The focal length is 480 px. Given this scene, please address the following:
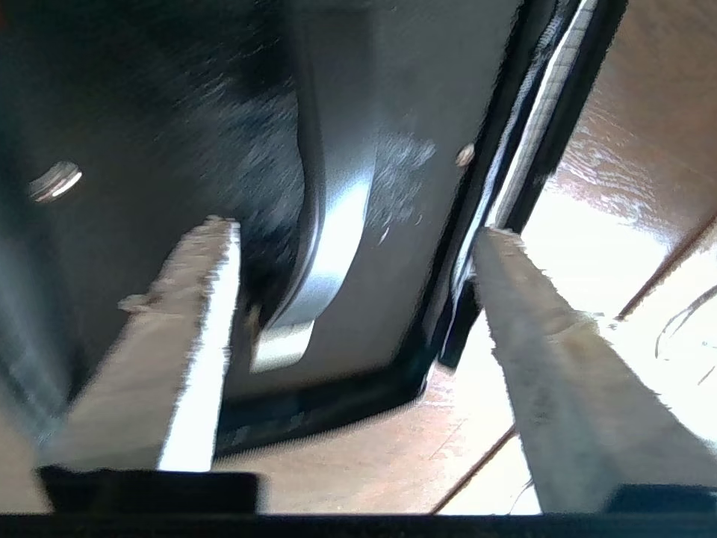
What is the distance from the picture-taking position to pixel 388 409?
0.295 meters

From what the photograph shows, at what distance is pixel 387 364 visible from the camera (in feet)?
0.997

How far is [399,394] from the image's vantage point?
29.7cm

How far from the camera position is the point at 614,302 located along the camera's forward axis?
668mm

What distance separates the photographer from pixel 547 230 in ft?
1.671

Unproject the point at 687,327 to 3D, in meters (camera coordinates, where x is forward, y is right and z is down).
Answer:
(0.817, 0.526, 0.094)

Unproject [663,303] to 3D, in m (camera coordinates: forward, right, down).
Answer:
(0.737, 0.441, 0.051)

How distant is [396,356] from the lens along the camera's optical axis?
0.303 meters

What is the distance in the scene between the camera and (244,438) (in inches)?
10.18

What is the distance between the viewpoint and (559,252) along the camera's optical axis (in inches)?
21.34

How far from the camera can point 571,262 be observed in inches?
22.27

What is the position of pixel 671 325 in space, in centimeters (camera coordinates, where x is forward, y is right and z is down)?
(79.5, 48.7, 8.8)
